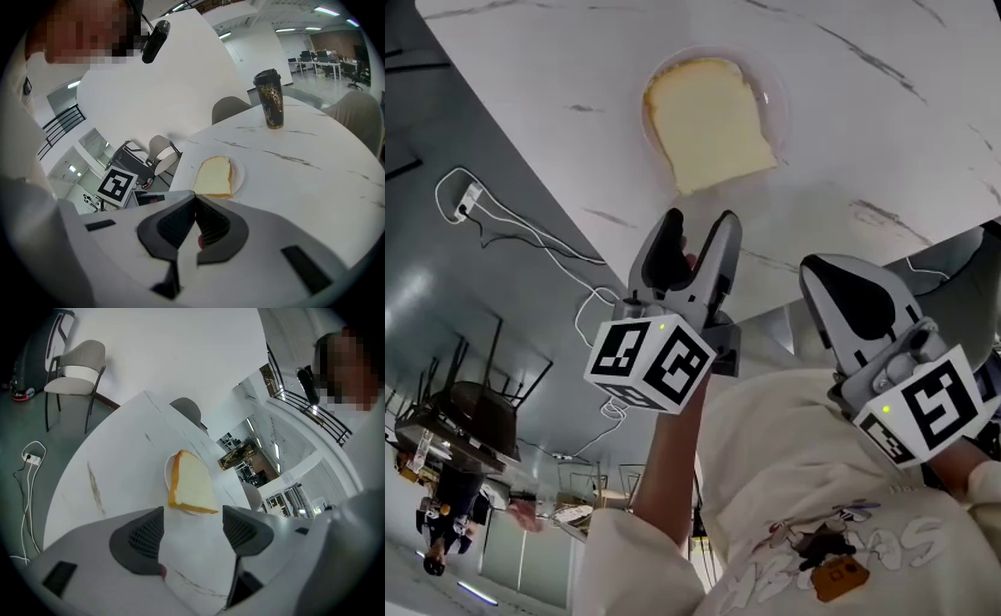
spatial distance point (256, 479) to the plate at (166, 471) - 585 cm.
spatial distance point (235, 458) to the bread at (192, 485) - 31 cm.
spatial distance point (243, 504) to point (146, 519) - 46 cm.
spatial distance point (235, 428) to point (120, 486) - 580 cm.
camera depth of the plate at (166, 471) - 17 cm.
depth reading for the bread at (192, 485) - 16 cm.
